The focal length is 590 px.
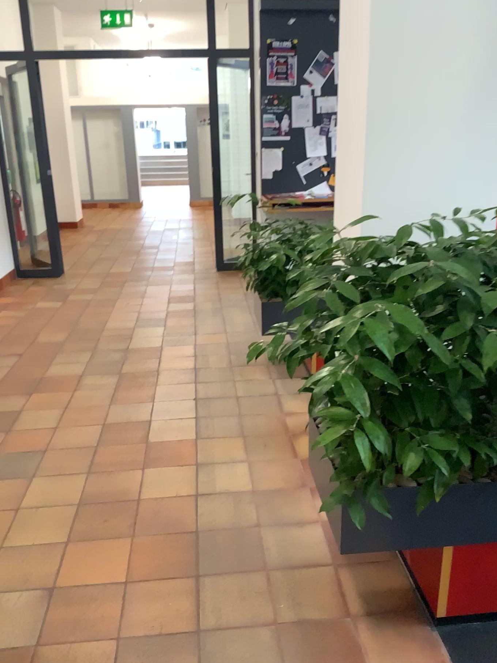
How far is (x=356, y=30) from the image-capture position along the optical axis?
2.32 m

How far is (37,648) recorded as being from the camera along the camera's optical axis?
1825mm

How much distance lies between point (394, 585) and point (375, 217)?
4.43ft

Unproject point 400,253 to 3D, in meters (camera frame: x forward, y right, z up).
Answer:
(1.73, 0.45, 0.23)

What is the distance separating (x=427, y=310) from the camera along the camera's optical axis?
160cm

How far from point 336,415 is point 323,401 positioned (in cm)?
6

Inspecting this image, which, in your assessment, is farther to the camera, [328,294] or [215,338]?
[215,338]

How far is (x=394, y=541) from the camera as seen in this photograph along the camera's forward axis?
1.74 metres

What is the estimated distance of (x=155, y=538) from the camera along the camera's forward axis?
7.55 ft

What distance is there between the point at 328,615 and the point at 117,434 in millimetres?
1576

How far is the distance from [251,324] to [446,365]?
9.51 feet

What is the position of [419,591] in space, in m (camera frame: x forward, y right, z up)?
(1.91, 0.56, -0.84)

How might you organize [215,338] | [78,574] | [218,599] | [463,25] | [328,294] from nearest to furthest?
[328,294] < [218,599] < [78,574] < [463,25] < [215,338]

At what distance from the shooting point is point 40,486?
2663 millimetres

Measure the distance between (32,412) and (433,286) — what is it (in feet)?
8.55

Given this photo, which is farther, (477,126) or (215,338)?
(215,338)

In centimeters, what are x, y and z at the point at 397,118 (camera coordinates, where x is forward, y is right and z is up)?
(234, 60, 85)

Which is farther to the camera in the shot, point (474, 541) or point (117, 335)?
point (117, 335)

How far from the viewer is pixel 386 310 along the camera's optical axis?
1.42 metres

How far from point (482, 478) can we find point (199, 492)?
1297mm

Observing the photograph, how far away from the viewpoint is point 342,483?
1.65 metres

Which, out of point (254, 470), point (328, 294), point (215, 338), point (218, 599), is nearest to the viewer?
point (328, 294)

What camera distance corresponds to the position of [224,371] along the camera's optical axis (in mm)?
3881
